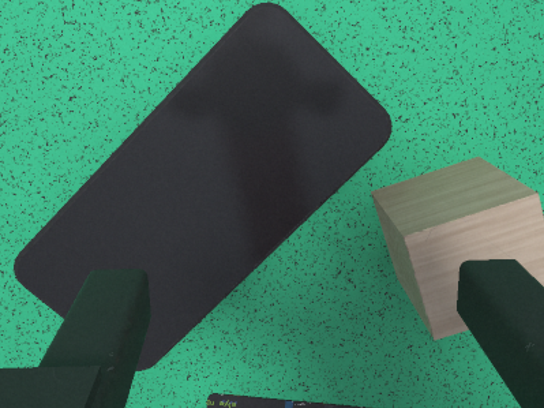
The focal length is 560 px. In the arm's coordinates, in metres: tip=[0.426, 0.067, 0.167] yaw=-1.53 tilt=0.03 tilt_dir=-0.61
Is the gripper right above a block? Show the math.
Block: pixel (458, 231)
Going straight down, the gripper lands at: (271, 155)
Gap right in the picture ~ 0.058 m
Gap up in the picture ~ -0.017 m
Picture right, in the arm's axes = (cos(yaw), sin(yaw)) = (cos(-1.53), sin(-1.53)) = (0.041, -0.999)
Picture up, in the arm's axes = (-sin(yaw), cos(yaw)) = (0.999, 0.041)
Move = gap right * picture right + gap up * picture up = 0.058 * (0.041, -0.999) + (-0.017) * (0.999, 0.041) = (-0.015, -0.059) m
New position = tip + move = (0.426, 0.067) + (-0.015, -0.059) = (0.411, 0.008) m
Distance to move = sqrt((-0.015)**2 + (-0.059)**2) = 0.061 m
Lined up (within 0.02 m)? 0.061 >= 0.02, so no
